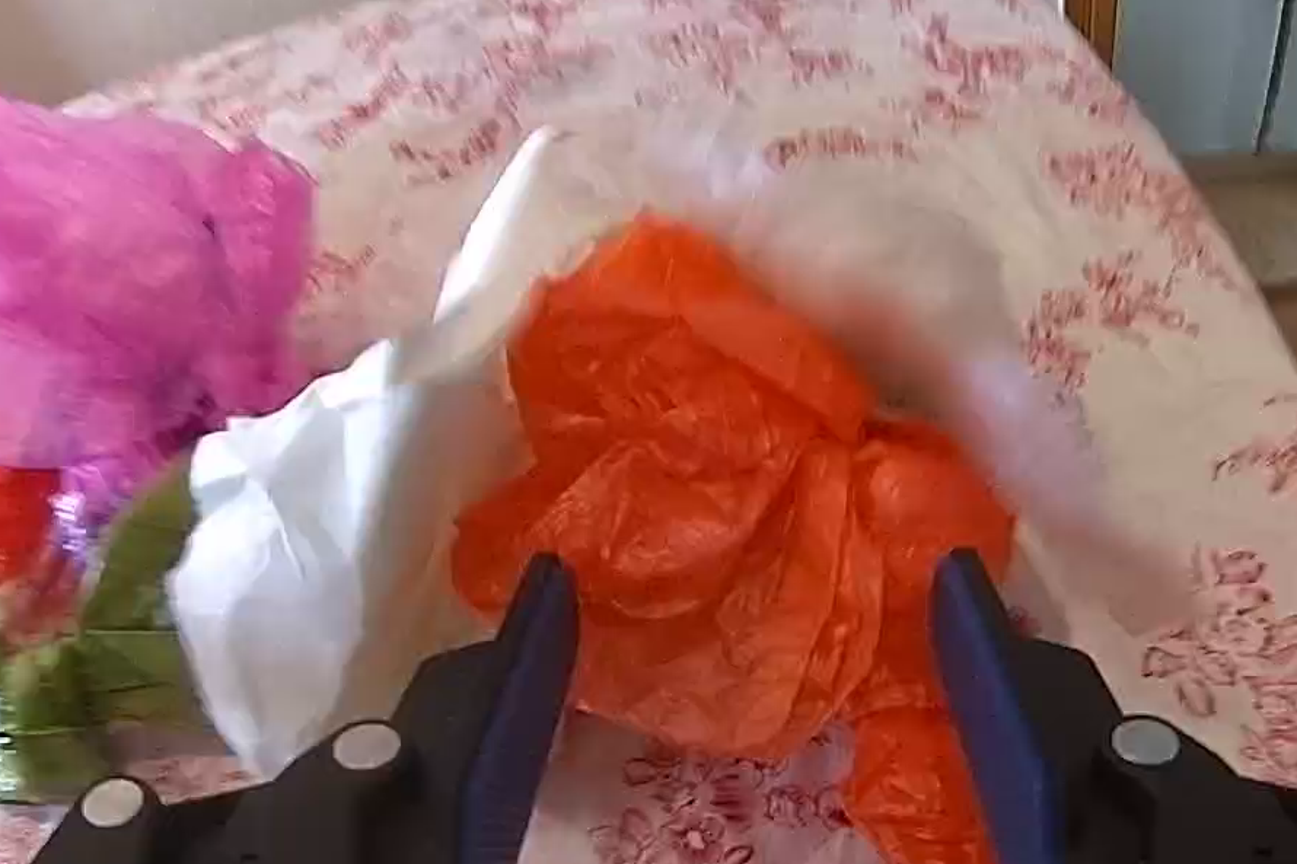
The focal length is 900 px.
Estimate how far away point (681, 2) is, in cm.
38.9
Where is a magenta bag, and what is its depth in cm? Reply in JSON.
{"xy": [70, 296], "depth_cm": 16.2}
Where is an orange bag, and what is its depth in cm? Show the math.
Position in the image: (749, 533)
Edges: (675, 745), (937, 432)
Apparent size = sqrt((937 - 675)^2 + (745 - 432)^2) = 408 px
Physical size: about 6.0 cm
Depth = focal length * physical size / apparent size = 900 * 6.0 / 408 = 13.2 cm
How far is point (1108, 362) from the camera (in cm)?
20.5
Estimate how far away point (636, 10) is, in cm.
38.9
